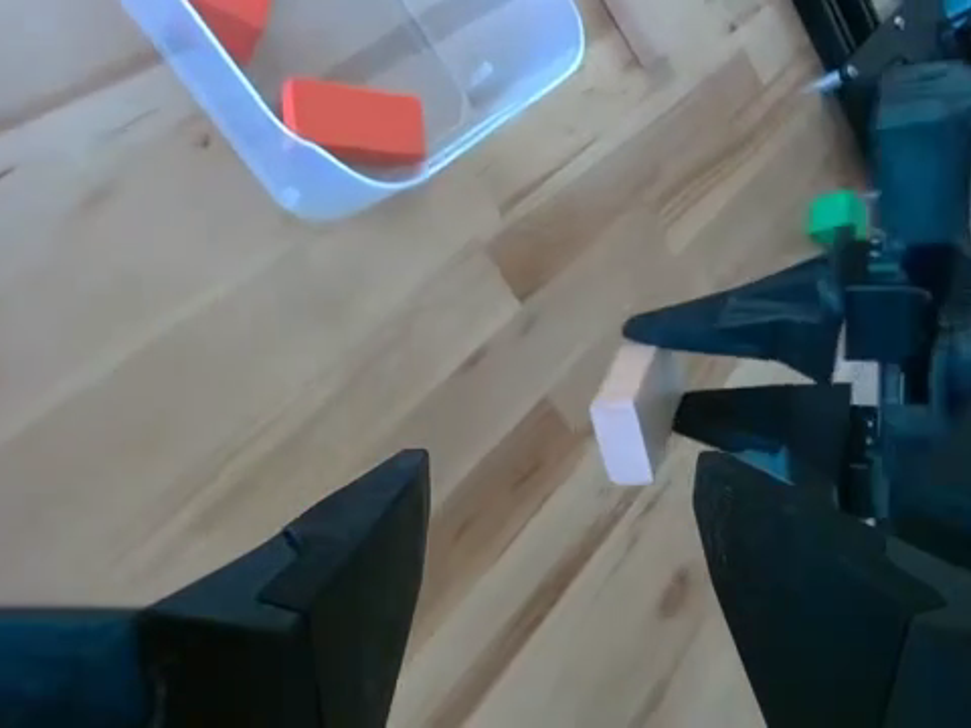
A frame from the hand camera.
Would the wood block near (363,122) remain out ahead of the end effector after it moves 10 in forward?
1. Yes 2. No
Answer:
2
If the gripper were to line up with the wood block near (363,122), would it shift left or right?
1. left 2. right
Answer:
1
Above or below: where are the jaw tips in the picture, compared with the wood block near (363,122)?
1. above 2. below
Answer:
2
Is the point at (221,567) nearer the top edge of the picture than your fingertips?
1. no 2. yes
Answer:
1
